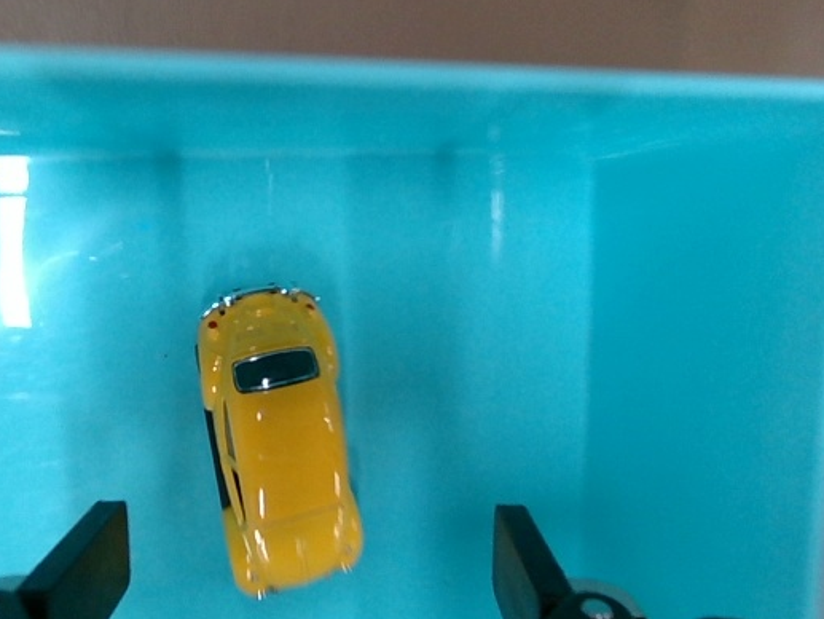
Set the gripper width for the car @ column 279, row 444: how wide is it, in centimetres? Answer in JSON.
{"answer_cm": 3.5}
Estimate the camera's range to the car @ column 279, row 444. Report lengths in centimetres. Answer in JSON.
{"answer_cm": 16.3}
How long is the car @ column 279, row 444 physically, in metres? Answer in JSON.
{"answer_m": 0.081}
